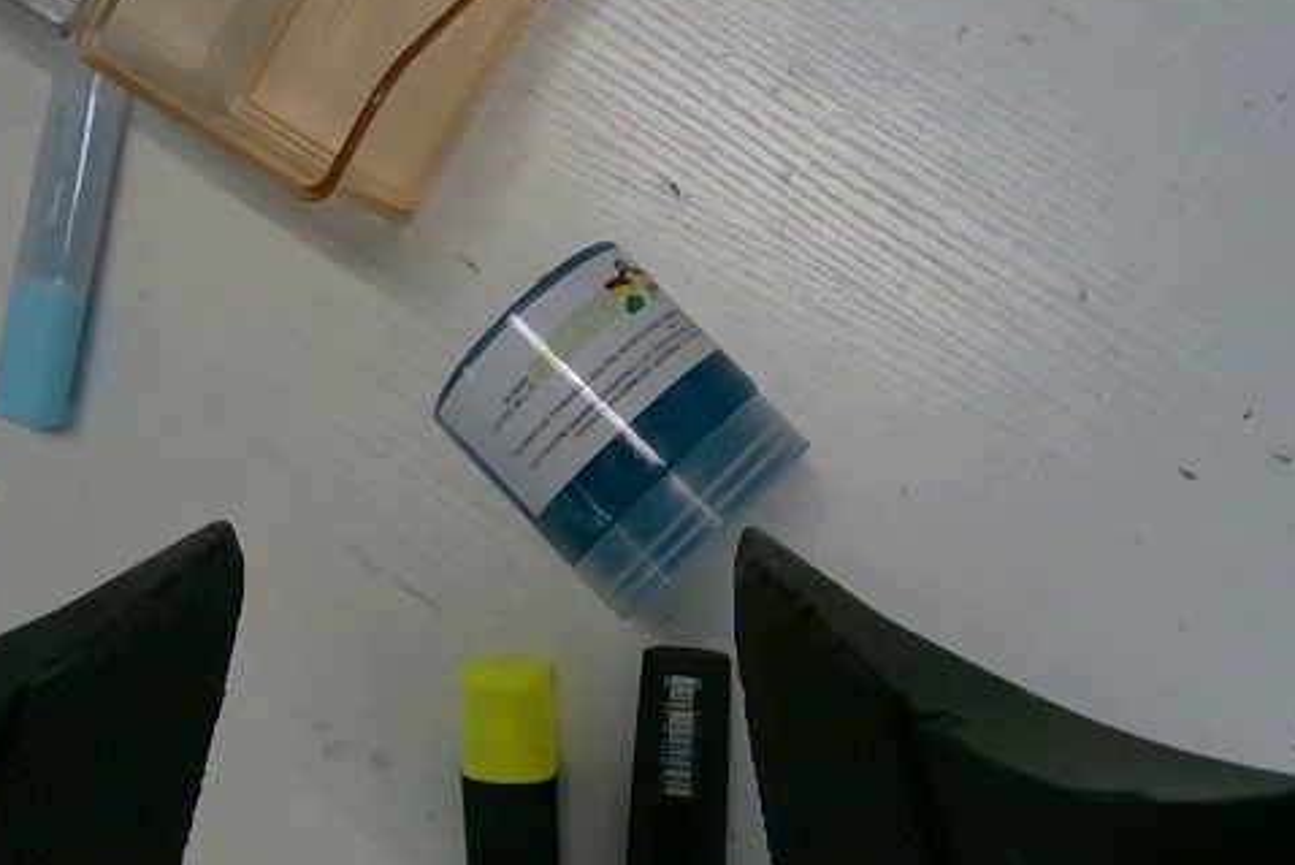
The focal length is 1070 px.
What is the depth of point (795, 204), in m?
0.29
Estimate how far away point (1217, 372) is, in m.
0.27
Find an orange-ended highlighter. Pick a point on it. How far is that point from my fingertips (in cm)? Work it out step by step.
Where the fingertips would meet: pixel (484, 549), depth ≈ 14.9 cm
Orange-ended highlighter: pixel (675, 860), depth ≈ 28.5 cm
Forward = object depth - fingertip depth = 28.5 - 14.9 = 13.6 cm
Right of the fingertips ≈ 4.6 cm
Down from the fingertips ≈ 9.9 cm
Straight-line distance = √(forward² + right² + down²) = √(13.6² + 4.6² + 9.9²) = 17.4 cm
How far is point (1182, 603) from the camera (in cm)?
26.8
